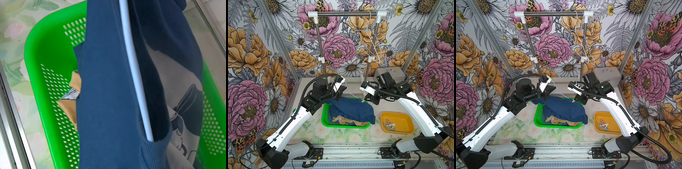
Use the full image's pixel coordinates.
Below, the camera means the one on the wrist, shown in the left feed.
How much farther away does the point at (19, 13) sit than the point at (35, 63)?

approximately 16.4 centimeters

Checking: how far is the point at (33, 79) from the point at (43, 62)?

approximately 4.2 centimeters

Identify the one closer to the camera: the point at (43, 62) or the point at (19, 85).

the point at (43, 62)

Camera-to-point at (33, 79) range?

approximately 35.3 centimeters

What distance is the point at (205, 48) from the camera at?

approximately 41.7 centimeters

